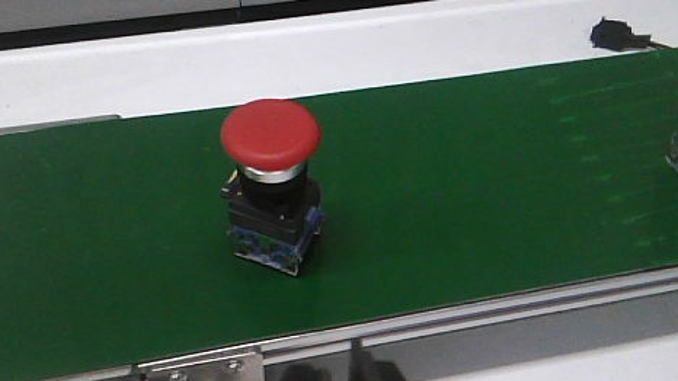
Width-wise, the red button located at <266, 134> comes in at 3.8 centimetres.
